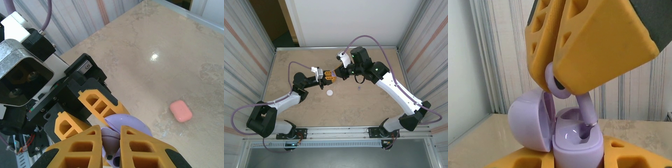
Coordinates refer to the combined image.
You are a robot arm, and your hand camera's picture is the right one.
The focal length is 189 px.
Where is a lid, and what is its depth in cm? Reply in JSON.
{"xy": [528, 121], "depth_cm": 6.8}
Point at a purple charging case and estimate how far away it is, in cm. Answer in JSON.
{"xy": [574, 155], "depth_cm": 6.7}
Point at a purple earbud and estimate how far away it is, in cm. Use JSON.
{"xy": [587, 109], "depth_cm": 7.9}
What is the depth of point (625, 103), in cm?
75.2
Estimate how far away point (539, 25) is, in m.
0.094
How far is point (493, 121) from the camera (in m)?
0.741
